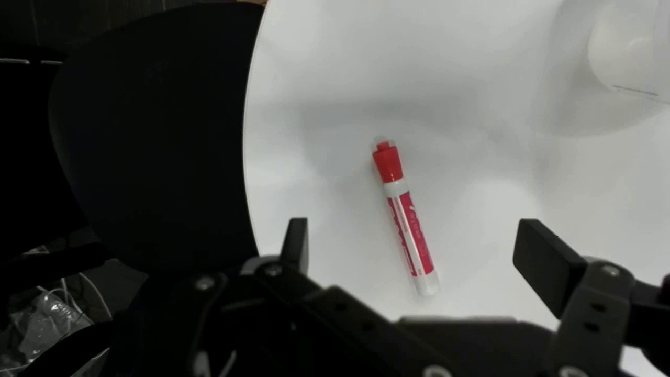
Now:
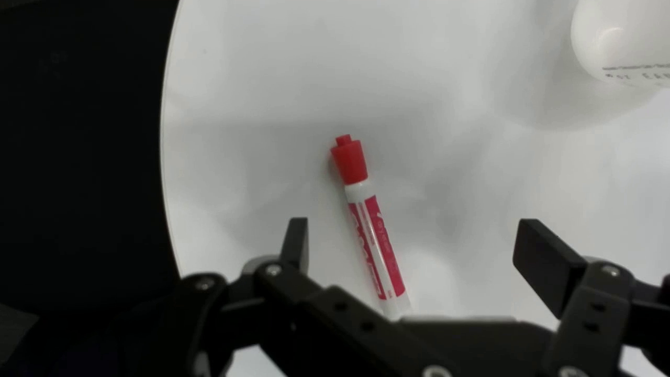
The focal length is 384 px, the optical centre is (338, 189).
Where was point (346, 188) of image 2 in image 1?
[385, 185]
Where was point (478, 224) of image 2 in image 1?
[500, 217]
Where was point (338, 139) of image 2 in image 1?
[378, 145]
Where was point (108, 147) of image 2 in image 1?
[199, 139]
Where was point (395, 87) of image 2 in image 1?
[428, 100]
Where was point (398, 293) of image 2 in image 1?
[427, 272]
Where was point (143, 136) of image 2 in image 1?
[226, 130]
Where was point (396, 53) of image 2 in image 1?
[429, 72]
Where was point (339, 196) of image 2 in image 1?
[380, 191]
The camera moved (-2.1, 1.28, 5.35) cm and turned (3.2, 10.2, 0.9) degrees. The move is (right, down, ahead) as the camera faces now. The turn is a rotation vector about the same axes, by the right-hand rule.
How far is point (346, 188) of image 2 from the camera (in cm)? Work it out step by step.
In image 1: (385, 185)
Lens distortion: small
Without the rotation = (385, 185) rotated by (-3.2, -10.2, -0.9) degrees = (316, 206)
Disparity in x = 316 − 346 = -30 px
Pixels from centre = 316 − 338 = -22 px
Depth = (focal length × move right − pixels from centre × move ahead) / disparity = (384 × (-2.1) − (-22) × 5.35) / (-30) = (-806.4 − (-117.7)) / (-30) = -688.7 / (-30) = 23.0 cm
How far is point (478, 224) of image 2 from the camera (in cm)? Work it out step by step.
In image 1: (500, 217)
Lens distortion: small
Without the rotation = (500, 217) rotated by (-3.2, -10.2, -0.9) degrees = (426, 235)
Disparity in x = 426 − 478 = -52 px
Pixels from centre = 426 − 338 = 88 px
Depth = (focal length × move right − pixels from centre × move ahead) / disparity = (384 × (-2.1) − 88 × 5.35) / (-52) = (-806.4 − 470.8) / (-52) = -1277.2 / (-52) = 24.6 cm
